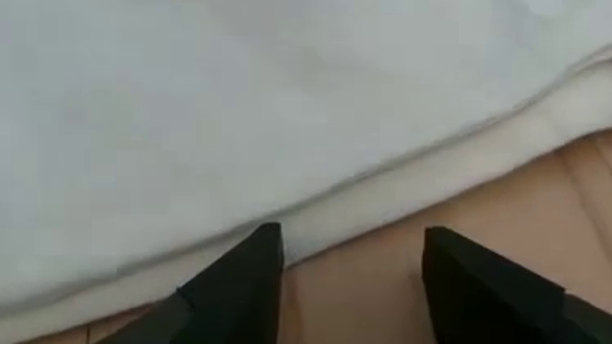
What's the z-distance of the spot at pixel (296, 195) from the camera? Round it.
~4 in

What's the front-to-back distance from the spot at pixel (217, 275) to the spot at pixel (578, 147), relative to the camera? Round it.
~2 in

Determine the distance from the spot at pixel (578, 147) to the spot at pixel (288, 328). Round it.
~3 in

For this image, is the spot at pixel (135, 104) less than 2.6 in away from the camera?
No

